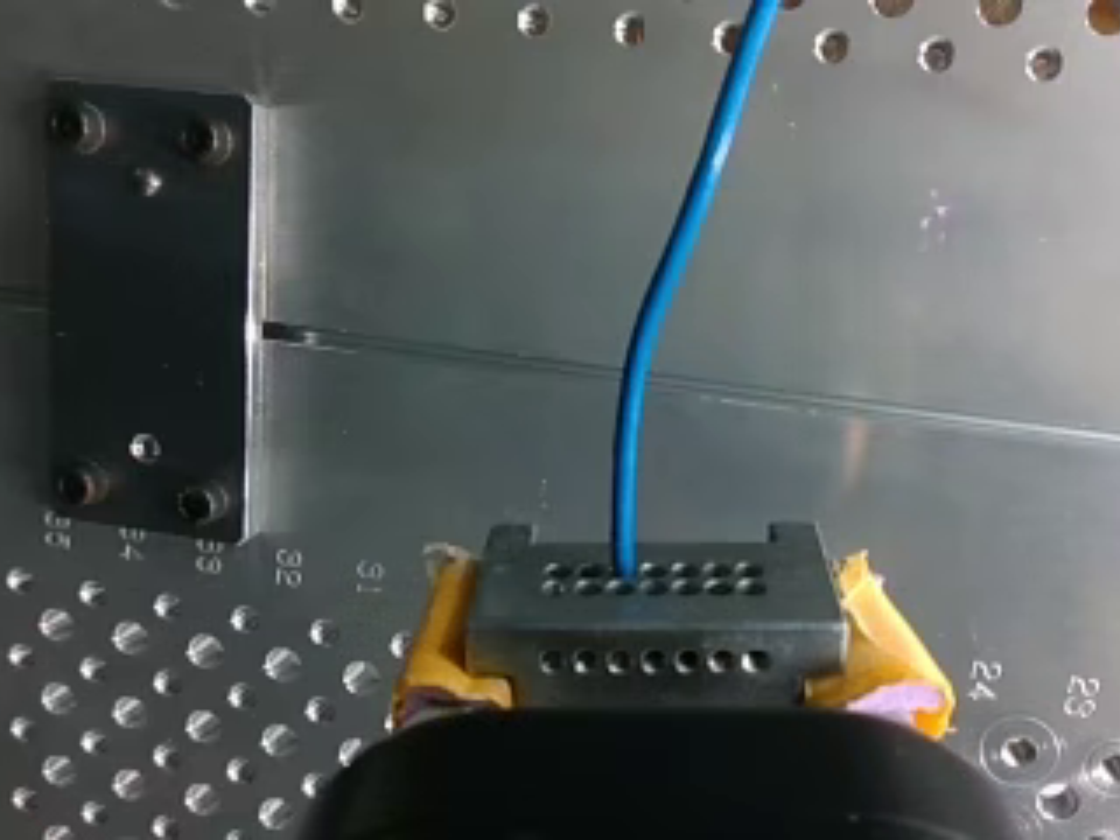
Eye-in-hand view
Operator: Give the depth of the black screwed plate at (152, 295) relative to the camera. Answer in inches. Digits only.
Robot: 9.3
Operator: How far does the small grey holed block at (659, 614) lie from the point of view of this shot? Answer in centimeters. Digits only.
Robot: 12.0
